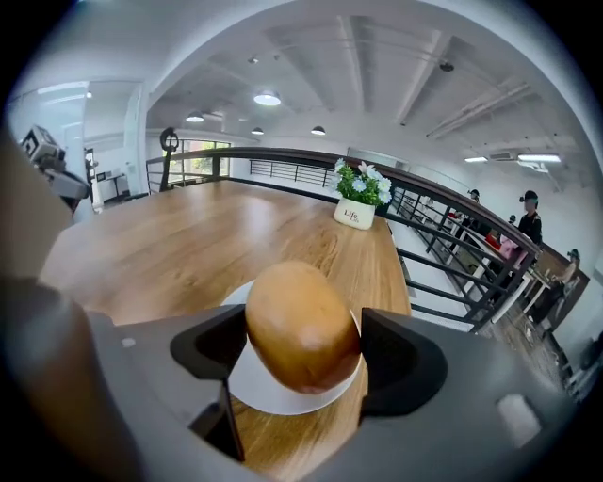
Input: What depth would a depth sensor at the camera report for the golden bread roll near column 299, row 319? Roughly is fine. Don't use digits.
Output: Seven centimetres.
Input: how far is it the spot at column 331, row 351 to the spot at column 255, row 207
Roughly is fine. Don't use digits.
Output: Forty-five centimetres.
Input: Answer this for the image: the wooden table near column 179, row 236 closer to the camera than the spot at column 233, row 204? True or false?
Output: True.
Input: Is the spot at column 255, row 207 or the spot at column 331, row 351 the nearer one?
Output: The spot at column 331, row 351.
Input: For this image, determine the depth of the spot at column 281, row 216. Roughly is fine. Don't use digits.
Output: Forty-one centimetres.
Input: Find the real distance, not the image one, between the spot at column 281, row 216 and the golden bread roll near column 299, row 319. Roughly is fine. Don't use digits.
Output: Thirty-six centimetres.
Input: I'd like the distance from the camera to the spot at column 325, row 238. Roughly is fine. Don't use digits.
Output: Thirty-two centimetres.
